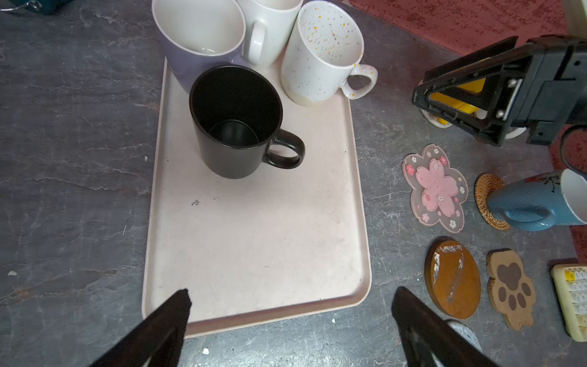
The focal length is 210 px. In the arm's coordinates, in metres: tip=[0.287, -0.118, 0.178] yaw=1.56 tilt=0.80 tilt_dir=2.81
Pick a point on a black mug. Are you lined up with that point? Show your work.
Black mug: at (236, 124)
Spot straight below the gripper: (246, 267)
Error right in the picture ≈ -0.024 m
Error up in the picture ≈ 0.169 m
Picture right, in the arm's axes = (cos(yaw), sin(yaw)) = (cos(1.56), sin(1.56)) = (0.011, 1.000)
Picture up, in the arm's axes = (-sin(yaw), cos(yaw)) = (-1.000, 0.011)
Move = error right * picture right + error up * picture up = -0.024 * (0.011, 1.000) + 0.169 * (-1.000, 0.011) = (-0.169, -0.022) m
Goal = tip + move = (0.287, -0.118) + (-0.169, -0.022) = (0.118, -0.140) m
Length of the move = sqrt((-0.169)^2 + (-0.022)^2) = 0.170 m
Lined up (within 0.02 m)? 0.170 >= 0.02, so no
